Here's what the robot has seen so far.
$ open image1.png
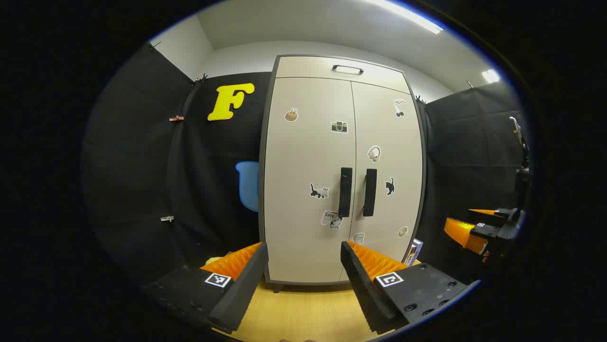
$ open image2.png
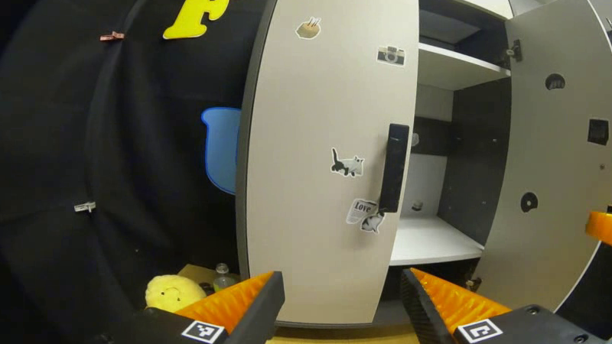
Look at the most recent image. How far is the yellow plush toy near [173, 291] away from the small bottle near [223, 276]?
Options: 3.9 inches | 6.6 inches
6.6 inches
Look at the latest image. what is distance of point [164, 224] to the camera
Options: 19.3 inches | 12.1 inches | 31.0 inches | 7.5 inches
31.0 inches
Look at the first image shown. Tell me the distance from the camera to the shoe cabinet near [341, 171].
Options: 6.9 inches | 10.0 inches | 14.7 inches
14.7 inches
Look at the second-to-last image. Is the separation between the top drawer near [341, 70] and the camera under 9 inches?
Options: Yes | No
No
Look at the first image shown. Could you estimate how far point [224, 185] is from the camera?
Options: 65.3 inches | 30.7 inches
30.7 inches
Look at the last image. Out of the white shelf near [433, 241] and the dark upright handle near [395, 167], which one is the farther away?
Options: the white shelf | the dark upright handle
the white shelf
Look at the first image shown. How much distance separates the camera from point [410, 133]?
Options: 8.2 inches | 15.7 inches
15.7 inches
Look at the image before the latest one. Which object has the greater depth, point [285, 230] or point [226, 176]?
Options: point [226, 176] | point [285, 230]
point [226, 176]
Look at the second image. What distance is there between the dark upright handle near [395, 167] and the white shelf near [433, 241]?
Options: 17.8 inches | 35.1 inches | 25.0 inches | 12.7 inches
12.7 inches
